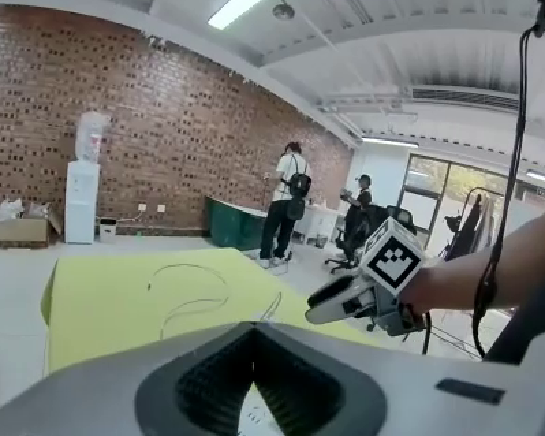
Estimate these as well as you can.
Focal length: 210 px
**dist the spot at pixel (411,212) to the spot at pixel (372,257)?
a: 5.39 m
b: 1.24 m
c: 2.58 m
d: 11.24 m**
a: 5.39 m

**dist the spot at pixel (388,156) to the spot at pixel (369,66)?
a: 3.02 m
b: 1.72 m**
a: 3.02 m

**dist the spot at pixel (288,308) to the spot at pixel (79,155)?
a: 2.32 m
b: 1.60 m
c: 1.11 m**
a: 2.32 m

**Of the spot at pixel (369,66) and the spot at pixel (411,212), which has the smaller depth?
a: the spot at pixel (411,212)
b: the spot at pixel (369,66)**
b: the spot at pixel (369,66)

